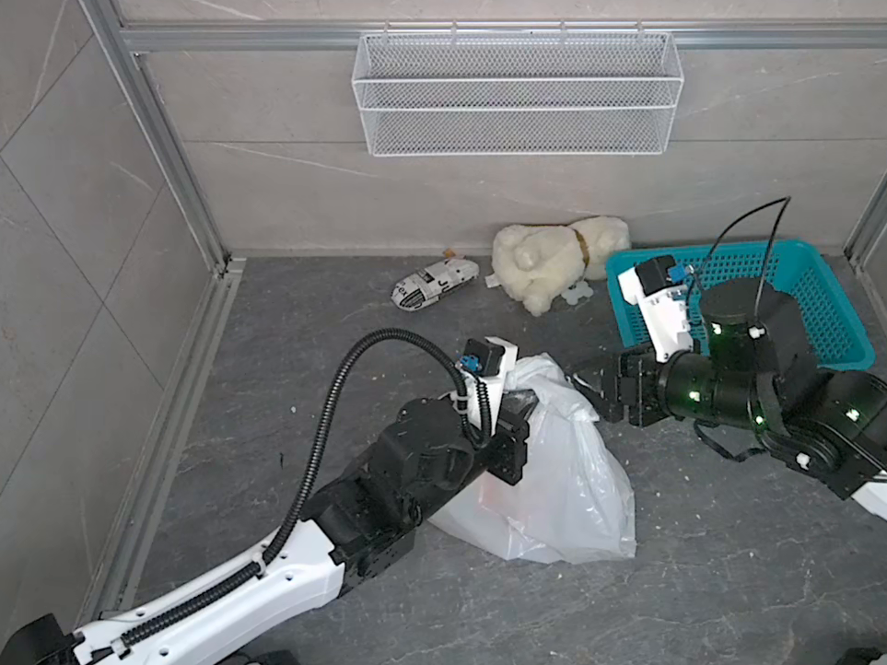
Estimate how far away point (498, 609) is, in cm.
84.0
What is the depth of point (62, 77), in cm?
84.6
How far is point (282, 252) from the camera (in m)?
1.26
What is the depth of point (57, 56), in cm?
83.5
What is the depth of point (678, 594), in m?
0.85
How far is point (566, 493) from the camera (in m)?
0.80
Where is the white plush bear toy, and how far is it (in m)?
(534, 264), 1.065 m
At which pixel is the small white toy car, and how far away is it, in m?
(420, 288), 1.130 m
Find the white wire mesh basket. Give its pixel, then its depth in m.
(546, 104), 0.957 m
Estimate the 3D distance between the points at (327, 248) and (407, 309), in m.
0.25
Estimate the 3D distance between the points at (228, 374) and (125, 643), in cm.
68.0
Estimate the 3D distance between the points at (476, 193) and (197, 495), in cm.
64.7
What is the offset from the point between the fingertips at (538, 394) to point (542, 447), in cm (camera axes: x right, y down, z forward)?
0.5, 6.2, 1.8
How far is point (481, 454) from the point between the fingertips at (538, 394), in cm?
12.3
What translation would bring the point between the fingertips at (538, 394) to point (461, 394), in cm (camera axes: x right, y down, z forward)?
-7.9, -1.5, -11.7
